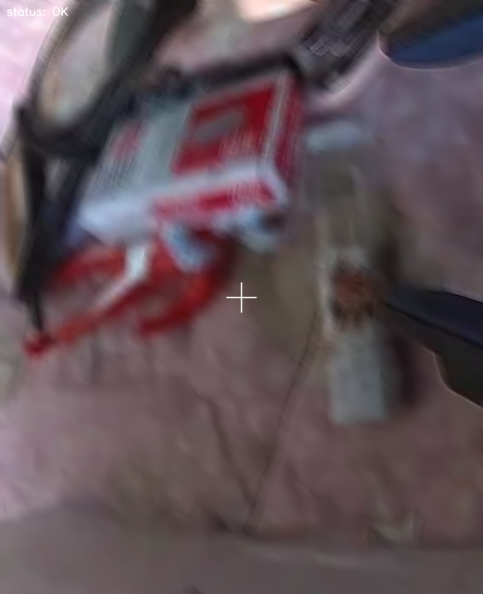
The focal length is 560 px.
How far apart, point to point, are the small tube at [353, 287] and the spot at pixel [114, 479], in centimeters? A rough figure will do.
Roughly 12 centimetres.
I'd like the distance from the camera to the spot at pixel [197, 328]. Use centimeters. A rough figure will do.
Roughly 18 centimetres.
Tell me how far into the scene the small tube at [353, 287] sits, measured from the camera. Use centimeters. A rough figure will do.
Roughly 15 centimetres.
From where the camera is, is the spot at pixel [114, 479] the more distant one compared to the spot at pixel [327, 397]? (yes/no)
Yes.
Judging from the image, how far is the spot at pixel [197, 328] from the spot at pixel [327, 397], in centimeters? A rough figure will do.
Roughly 5 centimetres.
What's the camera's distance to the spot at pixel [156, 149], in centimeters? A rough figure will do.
Roughly 16 centimetres.
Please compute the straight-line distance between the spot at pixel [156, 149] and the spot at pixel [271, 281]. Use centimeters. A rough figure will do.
Roughly 5 centimetres.
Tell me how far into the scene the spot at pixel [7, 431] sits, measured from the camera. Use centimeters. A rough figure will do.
Roughly 25 centimetres.
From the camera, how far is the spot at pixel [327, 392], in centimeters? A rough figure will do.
Roughly 16 centimetres.
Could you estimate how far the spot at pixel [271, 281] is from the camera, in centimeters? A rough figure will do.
Roughly 17 centimetres.
